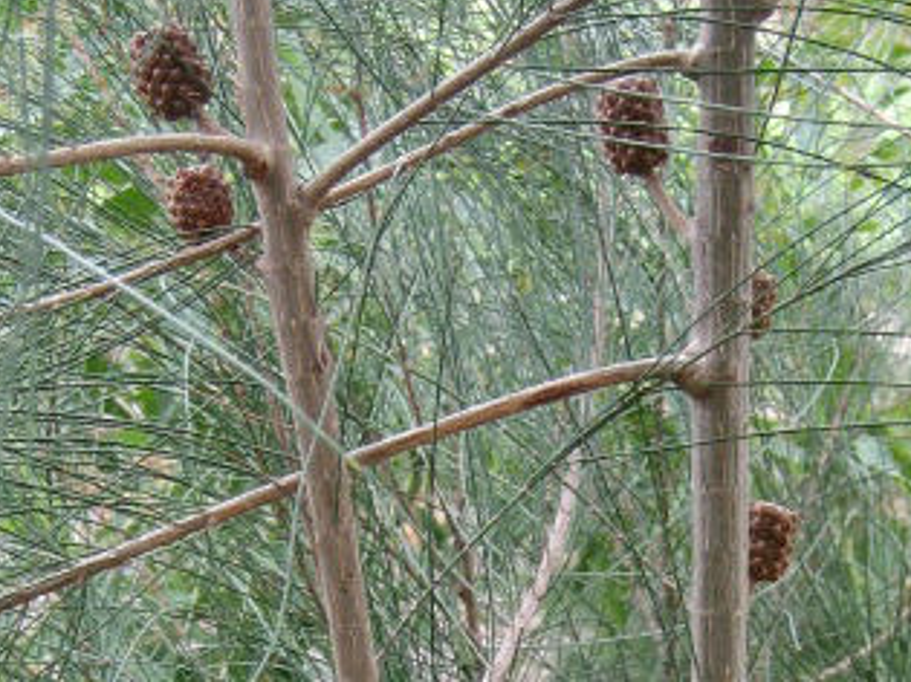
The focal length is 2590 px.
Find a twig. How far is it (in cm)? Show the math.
Location: (498, 119)
Edge pixels: (319, 203), (683, 50)
Size in the image = sqrt((683 - 319)^2 + (203 - 50)^2) = 395 px
Actual size ≈ 9.5 cm
Distance from the camera = focal length * actual size / size in the image = 2590 * 9.5 / 395 = 62.3 cm
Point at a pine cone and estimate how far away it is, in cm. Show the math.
Location: (631, 125)
Edge pixels: (629, 76), (640, 174)
Size in the image = sqrt((640 - 629)^2 + (174 - 76)^2) = 99 px
Actual size ≈ 2.6 cm
Distance from the camera = focal length * actual size / size in the image = 2590 * 2.6 / 99 = 68.0 cm
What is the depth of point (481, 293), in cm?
87.8
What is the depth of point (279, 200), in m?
0.60
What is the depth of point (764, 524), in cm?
73.9
